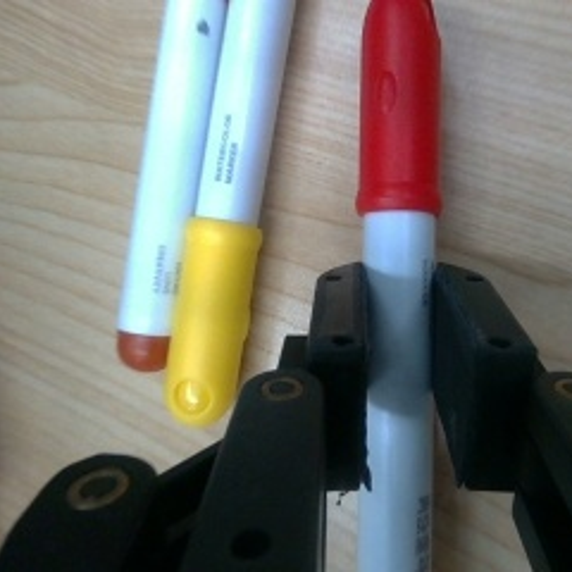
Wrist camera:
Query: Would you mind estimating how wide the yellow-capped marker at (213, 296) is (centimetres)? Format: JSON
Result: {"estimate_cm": 1.6}
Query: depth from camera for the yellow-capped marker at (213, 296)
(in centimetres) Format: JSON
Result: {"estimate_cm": 11.5}
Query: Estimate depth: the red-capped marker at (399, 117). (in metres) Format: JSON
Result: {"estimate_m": 0.088}
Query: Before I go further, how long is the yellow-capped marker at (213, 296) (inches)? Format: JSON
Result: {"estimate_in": 1.8}
